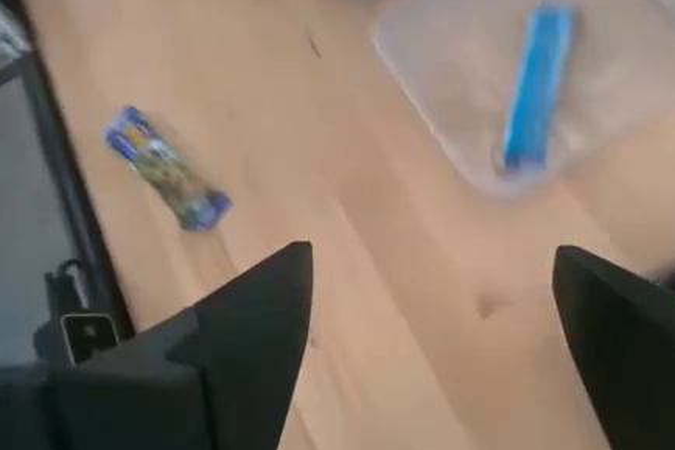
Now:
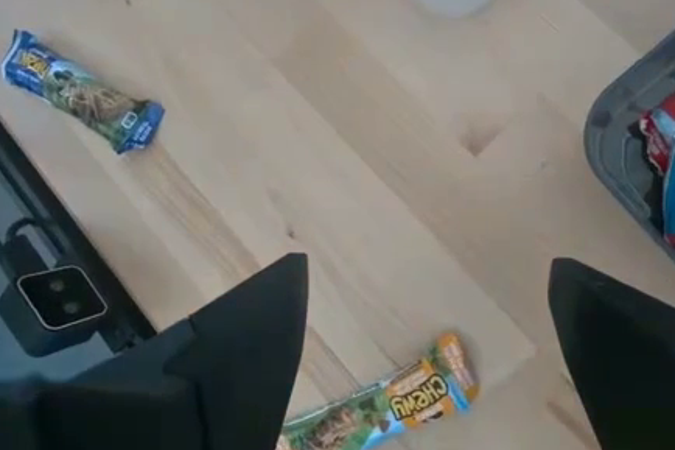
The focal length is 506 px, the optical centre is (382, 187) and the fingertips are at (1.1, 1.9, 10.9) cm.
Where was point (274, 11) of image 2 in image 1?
[348, 155]
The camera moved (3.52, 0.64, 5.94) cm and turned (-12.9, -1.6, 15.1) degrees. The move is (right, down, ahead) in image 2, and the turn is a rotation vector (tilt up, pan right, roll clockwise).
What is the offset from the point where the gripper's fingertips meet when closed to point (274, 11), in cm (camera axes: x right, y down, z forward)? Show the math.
In image 1: (348, 155)
Lens distortion: small
Corrected for the turn = (348, 155) rotated by (12.9, 1.6, -15.1) degrees = (338, 47)
Shift in x = 338 - 274 = 64 px
Pixels from centre = 338 - 382 = -44 px
Depth = (focal length * move right - pixels from centre * move ahead) / shift = (506 * 3.52 - (-44) * 5.94) / 64 = (1781.12 - (-261.36)) / 64 = 2042.48 / 64 = 31.9 cm
Right of the camera = (x - centre x) * depth / focal length = (274 - 382) * 31.9 / 506 = -6.8 cm
Down from the camera = (y - centre y) * depth / focal length = (11 - 187) * 31.9 / 506 = -11.1 cm
From the fingertips = (right, down, depth) - fingertips = (-6.8, -11.1, 31.9) - (1.1, 1.9, 10.9) = (-7.9, -13.0, 21.0) cm
Between the fingers? no
